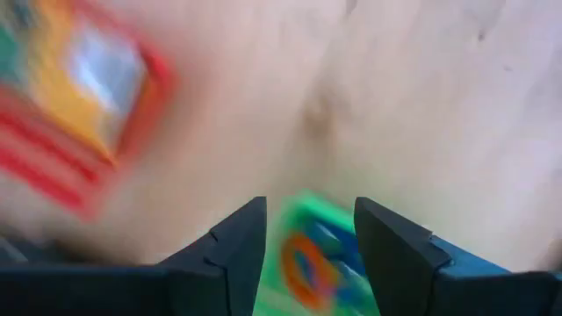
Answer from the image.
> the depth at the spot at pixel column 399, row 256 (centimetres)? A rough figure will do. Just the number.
7
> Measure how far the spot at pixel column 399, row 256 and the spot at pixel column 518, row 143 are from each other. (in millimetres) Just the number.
199
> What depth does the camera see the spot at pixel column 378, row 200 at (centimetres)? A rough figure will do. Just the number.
22
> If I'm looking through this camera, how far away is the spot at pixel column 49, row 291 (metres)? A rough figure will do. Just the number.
0.04
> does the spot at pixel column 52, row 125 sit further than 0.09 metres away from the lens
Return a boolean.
true
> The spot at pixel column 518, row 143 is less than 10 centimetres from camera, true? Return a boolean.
false
